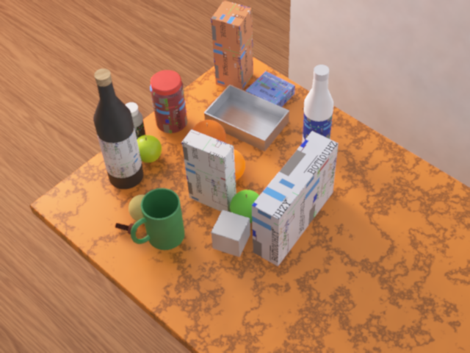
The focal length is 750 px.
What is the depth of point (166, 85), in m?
1.60
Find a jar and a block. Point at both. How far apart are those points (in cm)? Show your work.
Jar: pixel (168, 101), depth ≈ 161.7 cm
Block: pixel (230, 233), depth ≈ 145.7 cm
Gap across the image ≈ 30.3 cm
Depth gap = 161.7 − 145.7 = 16.0 cm
Straight-line distance = √(gap across the image² + depth gap²) = √(30.3² + 16.0²) = 34.3 cm
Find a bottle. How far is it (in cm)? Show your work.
Pixel: (117, 135)
Edges: (97, 133), (133, 124)
Size in the image = √((133 − 97)² + (133 − 124)²) = 37 px
Real size ≈ 7.2 cm
Distance from the camera = focal length × real size ÷ size in the image = 750 × 7.2 ÷ 37 = 145.9 cm
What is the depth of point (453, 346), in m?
1.36
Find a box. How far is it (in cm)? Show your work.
Pixel: (233, 45)
Edges: (213, 46), (252, 45)
Size in the image = √((252 − 213)² + (46 − 45)²) = 39 px
Real size ≈ 9.2 cm
Distance from the camera = focal length × real size ÷ size in the image = 750 × 9.2 ÷ 39 = 176.9 cm
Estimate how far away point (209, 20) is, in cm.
337.5
